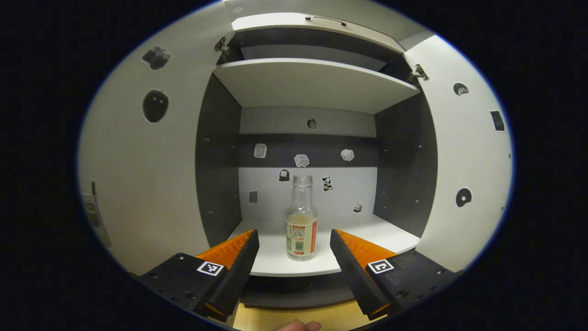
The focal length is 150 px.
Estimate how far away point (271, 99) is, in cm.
39.1
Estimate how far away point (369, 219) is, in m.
0.435
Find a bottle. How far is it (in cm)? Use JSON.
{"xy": [302, 220], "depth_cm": 24.4}
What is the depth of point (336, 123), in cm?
46.6
